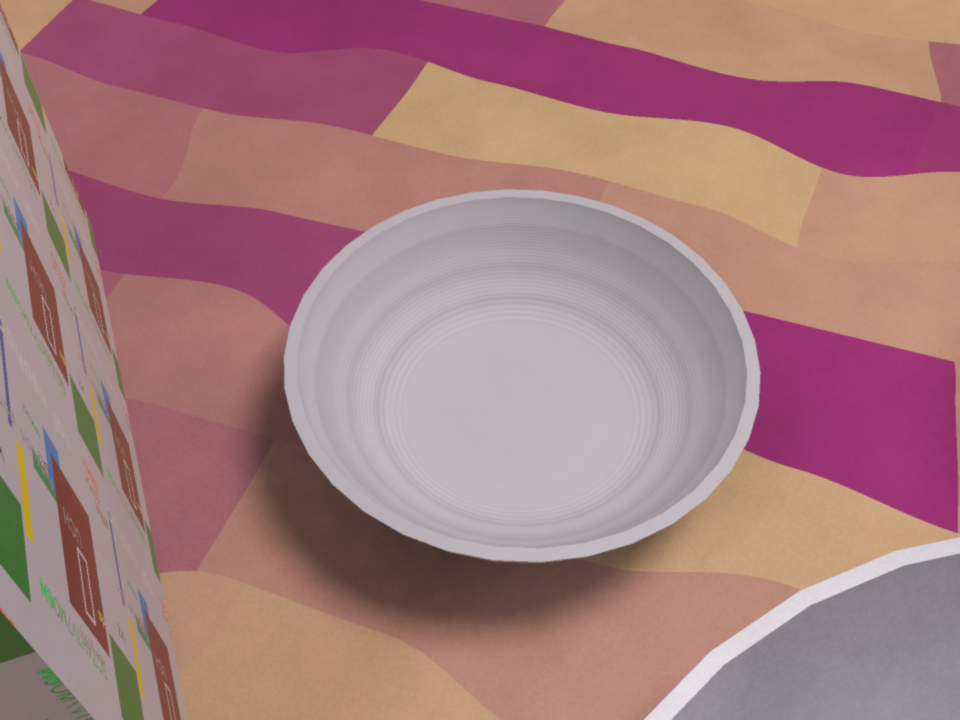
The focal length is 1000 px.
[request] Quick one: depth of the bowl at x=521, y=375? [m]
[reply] 0.261m
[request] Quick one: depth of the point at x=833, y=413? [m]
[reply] 0.259m
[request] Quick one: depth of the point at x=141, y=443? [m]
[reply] 0.252m
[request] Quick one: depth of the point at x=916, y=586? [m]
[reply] 0.185m
